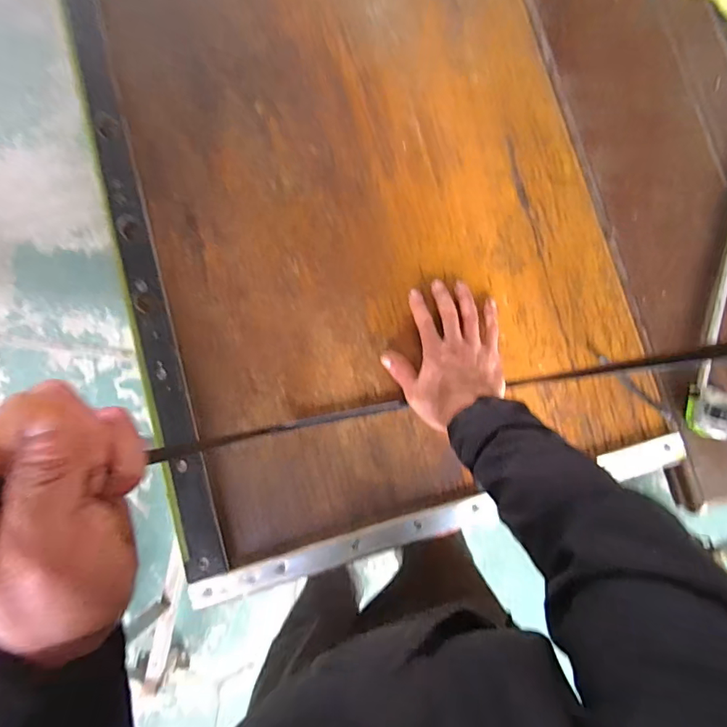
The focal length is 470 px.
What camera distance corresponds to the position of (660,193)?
0.596m

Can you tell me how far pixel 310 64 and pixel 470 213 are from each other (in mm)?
308

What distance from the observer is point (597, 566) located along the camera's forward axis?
0.306 meters

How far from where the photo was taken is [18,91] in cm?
147.7

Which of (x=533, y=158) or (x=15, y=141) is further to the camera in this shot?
(x=15, y=141)

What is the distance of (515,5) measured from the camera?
0.636 m

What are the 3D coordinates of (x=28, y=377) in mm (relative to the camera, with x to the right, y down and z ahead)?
(-934, 29, 1419)

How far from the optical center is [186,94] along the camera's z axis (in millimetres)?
641

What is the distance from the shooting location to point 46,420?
21.1 centimetres

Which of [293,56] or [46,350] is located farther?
[46,350]

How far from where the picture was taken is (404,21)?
63.1 centimetres

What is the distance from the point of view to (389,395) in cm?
62.3

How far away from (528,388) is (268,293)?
366 millimetres

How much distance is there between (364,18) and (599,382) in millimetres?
603

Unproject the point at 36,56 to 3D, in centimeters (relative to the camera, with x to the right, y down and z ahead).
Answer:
(-99.4, -94.4, 145.4)

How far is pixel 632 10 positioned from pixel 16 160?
1667 millimetres

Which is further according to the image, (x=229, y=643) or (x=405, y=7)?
(x=229, y=643)

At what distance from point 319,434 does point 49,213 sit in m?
1.394

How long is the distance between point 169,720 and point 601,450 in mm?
1341

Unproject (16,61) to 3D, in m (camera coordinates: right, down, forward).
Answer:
(-1.053, -0.929, 1.459)

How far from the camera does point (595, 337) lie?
0.611 meters
